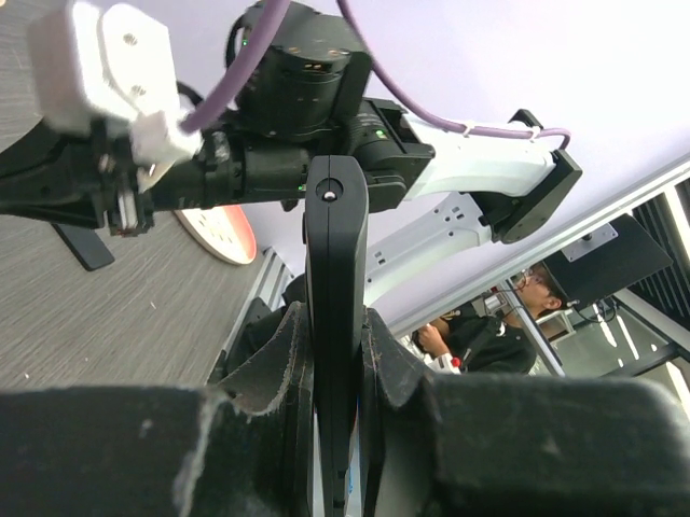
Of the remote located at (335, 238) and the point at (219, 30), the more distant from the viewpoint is the point at (219, 30).
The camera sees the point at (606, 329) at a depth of 4075mm.
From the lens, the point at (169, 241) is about 533mm away.
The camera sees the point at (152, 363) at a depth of 393mm.
